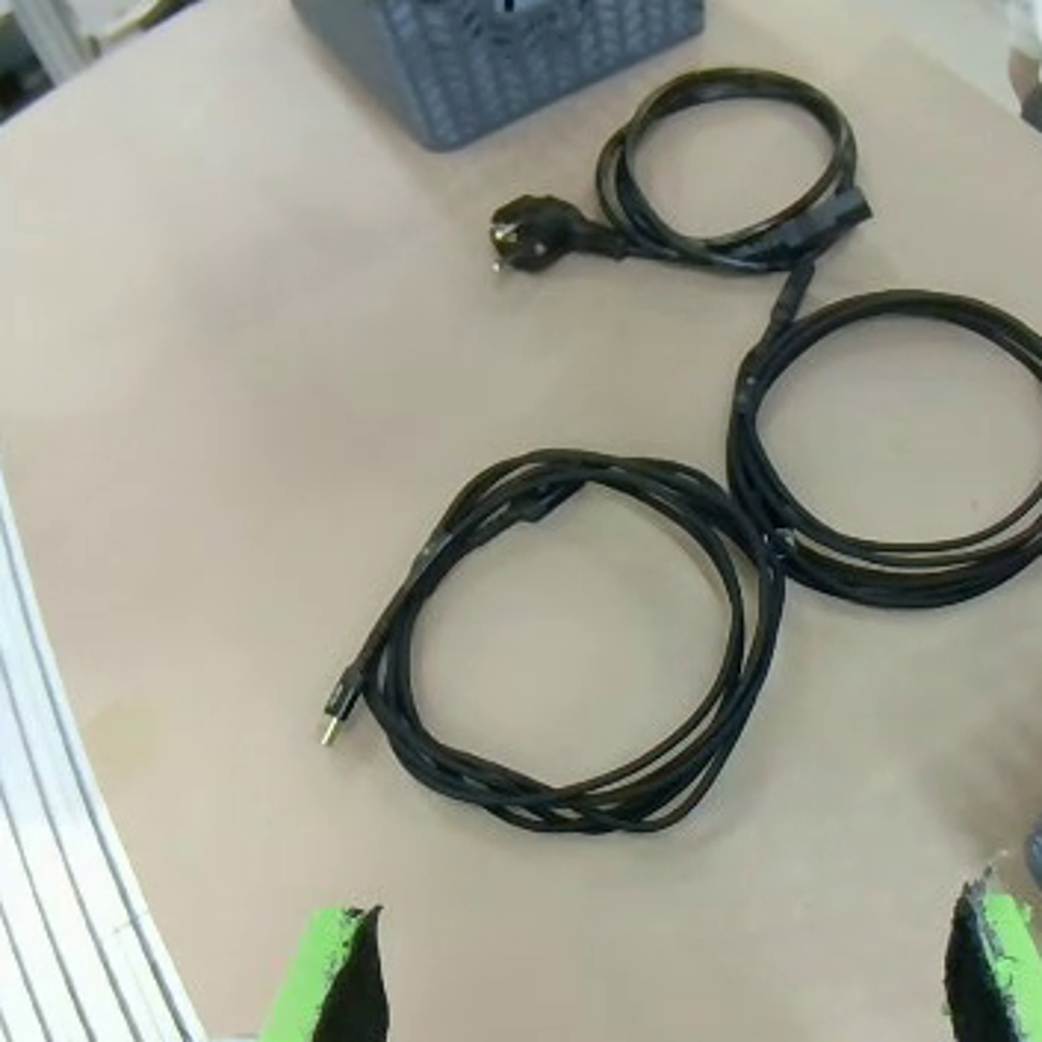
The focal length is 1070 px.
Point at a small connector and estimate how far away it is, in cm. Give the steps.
Position in the image: (535, 231)
Edge pixels: (491, 233), (615, 233)
Size in pixels = 615 - 491 = 124 px
Real size ~ 6.3 cm
Distance = focal length * real size / size in pixels = 1070 * 6.3 / 124 = 54.4 cm
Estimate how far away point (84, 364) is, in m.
0.544
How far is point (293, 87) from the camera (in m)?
0.634
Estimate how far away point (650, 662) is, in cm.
43.3
